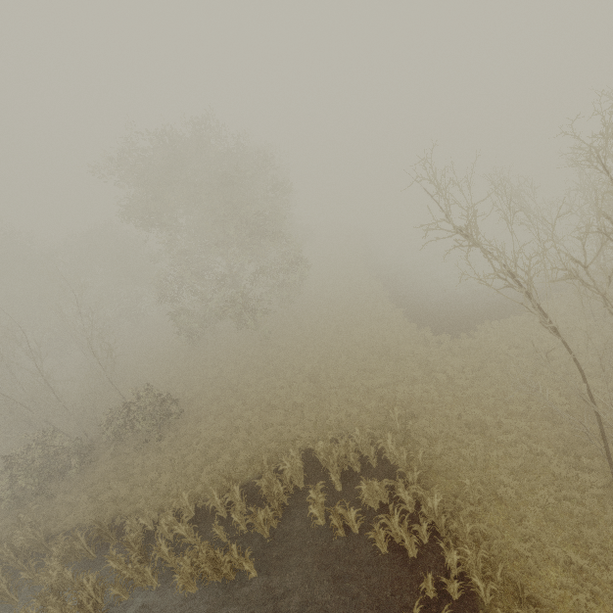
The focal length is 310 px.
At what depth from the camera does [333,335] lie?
82.9 feet

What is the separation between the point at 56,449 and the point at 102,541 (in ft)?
23.4

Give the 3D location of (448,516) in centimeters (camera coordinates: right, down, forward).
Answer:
(477, 702, 1049)

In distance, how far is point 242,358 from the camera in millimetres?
26517

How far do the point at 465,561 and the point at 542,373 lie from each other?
35.2 ft

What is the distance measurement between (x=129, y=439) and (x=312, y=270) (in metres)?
28.0

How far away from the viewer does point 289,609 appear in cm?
1039

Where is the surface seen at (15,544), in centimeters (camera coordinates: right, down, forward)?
(-1360, 1113, 1464)

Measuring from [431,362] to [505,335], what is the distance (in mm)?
4870

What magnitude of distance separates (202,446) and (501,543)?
14706 mm

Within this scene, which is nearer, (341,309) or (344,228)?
(341,309)

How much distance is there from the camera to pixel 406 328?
23.3m

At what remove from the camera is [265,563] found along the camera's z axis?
38.9 ft

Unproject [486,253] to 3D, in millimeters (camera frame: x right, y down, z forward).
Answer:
(5125, -1526, 8937)

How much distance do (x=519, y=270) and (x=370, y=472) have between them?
22.2m

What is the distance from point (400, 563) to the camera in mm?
10574

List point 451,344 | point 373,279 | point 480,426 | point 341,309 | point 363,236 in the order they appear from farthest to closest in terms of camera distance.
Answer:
point 363,236, point 373,279, point 341,309, point 451,344, point 480,426

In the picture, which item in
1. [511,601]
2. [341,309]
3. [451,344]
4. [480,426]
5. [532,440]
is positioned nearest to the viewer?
[511,601]

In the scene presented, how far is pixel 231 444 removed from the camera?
57.6 ft

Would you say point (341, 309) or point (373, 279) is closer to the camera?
point (341, 309)

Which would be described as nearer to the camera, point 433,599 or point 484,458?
point 433,599
